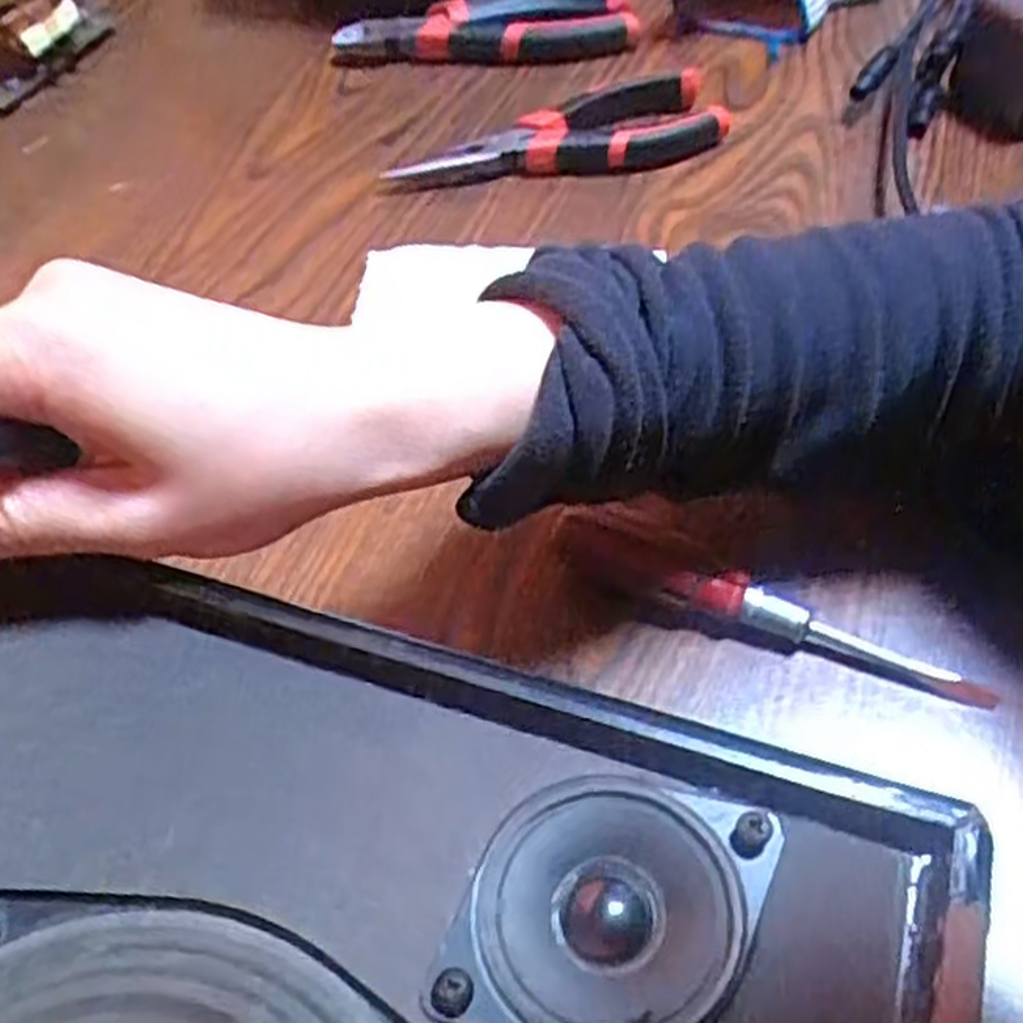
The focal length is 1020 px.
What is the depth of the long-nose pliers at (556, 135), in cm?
48.9
